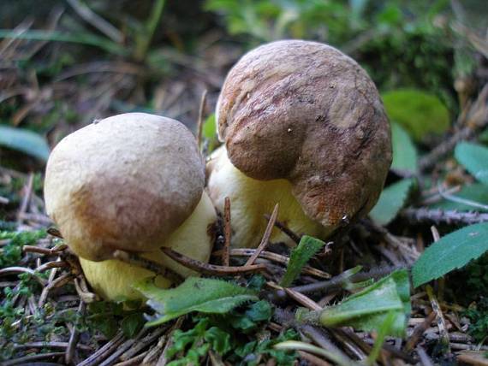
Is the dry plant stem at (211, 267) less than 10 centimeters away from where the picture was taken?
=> Nope
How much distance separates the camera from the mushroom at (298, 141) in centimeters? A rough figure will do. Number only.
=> 22
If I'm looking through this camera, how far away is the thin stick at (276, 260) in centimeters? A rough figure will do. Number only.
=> 23
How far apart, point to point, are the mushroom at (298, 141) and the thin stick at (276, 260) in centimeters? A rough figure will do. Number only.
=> 4
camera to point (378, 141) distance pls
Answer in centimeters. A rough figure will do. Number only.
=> 22
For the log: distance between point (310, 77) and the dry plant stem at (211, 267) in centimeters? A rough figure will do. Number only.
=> 7
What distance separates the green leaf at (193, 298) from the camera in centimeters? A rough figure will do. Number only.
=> 19
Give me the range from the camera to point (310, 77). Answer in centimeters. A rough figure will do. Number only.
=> 22
